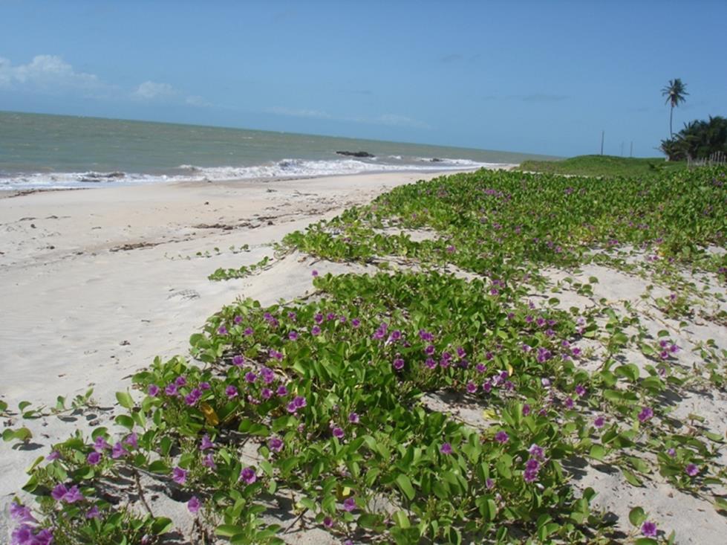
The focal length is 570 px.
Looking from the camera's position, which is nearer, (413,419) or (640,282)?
(413,419)

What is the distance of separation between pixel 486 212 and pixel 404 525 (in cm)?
773

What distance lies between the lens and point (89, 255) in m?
8.79

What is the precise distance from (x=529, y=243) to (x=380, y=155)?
53.5 metres

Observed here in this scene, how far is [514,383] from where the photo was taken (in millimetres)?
3586

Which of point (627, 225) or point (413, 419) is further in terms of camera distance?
point (627, 225)

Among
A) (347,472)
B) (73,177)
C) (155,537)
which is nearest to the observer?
(155,537)

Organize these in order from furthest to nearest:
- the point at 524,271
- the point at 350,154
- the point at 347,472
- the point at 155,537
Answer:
the point at 350,154, the point at 524,271, the point at 347,472, the point at 155,537

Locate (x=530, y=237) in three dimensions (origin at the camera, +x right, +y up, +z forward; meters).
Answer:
(2.12, 0.44, 7.25)

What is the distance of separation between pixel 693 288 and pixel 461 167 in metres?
43.5

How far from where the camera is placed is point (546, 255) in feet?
21.5

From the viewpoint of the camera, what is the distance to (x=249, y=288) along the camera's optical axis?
5.83 m

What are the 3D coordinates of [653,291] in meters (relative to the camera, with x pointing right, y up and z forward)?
(2.87, -0.18, 5.67)

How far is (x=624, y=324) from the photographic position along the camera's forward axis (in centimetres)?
459

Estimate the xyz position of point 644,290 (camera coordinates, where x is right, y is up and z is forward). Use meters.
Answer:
(2.79, -0.18, 5.70)

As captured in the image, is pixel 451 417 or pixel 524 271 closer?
pixel 451 417

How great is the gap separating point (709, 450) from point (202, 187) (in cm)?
1763

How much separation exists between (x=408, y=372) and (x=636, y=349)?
1.89 m

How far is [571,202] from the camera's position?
404 inches

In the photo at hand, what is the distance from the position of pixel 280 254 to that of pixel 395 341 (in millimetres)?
3496

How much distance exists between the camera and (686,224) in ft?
26.8

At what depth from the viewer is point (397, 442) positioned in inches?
110

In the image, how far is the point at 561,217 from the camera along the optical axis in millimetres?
8672
